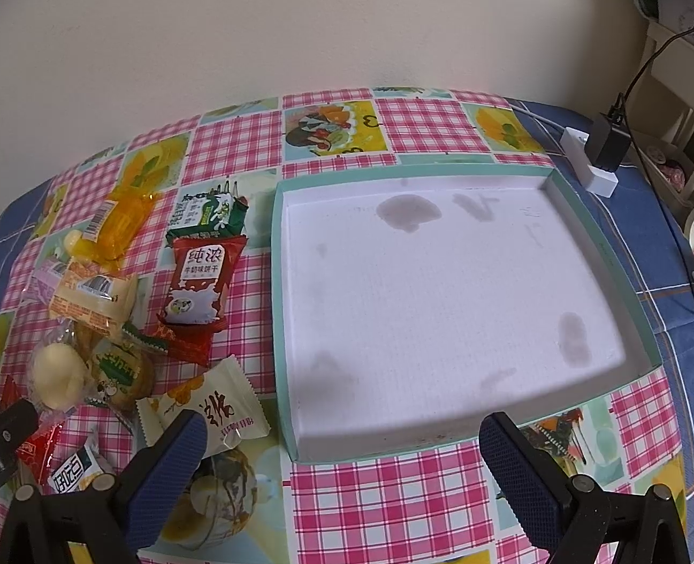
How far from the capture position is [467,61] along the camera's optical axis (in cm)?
39.5

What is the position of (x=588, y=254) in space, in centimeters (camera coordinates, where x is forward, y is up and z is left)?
(25.1, 3.2, -22.9)

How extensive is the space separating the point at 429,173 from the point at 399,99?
0.183 m

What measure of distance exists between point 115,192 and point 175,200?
7.2 cm

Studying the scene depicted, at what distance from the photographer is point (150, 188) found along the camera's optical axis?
341 millimetres

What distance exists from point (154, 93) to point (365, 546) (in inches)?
22.68

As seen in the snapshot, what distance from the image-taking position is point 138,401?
0.599 feet

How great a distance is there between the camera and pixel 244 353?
0.222 metres

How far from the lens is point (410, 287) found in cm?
24.2

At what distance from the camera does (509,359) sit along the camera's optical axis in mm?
206

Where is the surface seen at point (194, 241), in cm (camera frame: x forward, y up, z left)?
(23.8, 3.4, 11.9)

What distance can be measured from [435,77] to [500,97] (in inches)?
4.29

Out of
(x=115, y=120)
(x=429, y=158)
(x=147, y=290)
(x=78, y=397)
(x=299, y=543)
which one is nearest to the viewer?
(x=299, y=543)

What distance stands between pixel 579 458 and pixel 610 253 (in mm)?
179

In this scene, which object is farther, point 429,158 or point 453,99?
point 453,99

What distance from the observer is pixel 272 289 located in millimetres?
217

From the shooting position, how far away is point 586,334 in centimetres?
21.2

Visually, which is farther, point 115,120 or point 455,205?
point 115,120

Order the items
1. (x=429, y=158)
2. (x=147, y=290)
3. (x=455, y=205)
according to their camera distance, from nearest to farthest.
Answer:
(x=147, y=290)
(x=455, y=205)
(x=429, y=158)

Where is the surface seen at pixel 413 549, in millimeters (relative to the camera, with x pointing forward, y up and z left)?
(143, -155, -41)

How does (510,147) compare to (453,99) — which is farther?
(453,99)

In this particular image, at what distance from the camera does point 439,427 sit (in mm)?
185

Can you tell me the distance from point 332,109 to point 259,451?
1.280 feet
